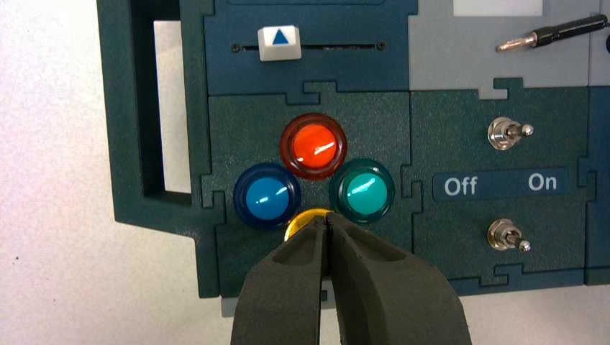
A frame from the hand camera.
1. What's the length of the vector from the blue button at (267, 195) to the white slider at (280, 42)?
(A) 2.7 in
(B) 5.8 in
A
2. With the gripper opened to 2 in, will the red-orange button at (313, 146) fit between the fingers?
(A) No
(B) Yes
B
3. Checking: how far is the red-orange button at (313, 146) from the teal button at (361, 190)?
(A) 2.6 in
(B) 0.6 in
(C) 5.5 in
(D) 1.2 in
D
